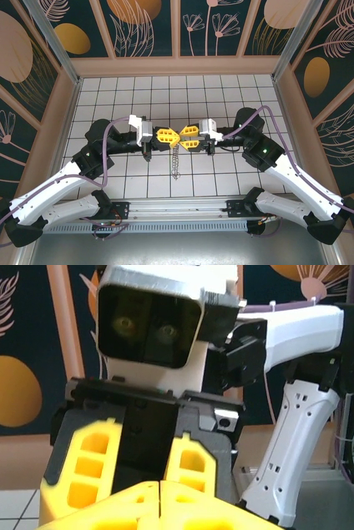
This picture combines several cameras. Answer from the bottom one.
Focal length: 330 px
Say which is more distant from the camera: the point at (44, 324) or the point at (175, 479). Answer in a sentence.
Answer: I'd go with the point at (44, 324).
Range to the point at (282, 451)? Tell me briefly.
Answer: About 0.459 m.
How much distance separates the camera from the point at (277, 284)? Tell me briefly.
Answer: Roughly 0.663 m from the viewpoint.
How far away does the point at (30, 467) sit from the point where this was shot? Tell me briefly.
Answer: Depth: 0.816 m.
